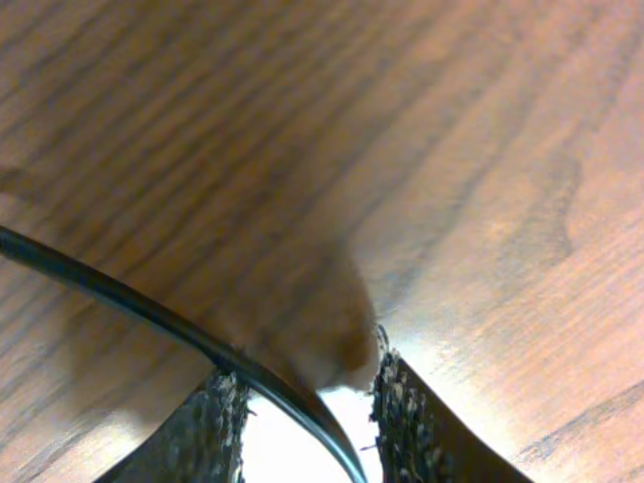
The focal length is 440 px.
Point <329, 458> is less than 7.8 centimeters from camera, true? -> No.
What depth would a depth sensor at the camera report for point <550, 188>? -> About 10.5 centimeters.
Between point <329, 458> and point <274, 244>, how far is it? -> About 5.5 centimeters.
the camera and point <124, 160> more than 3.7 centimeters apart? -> Yes.
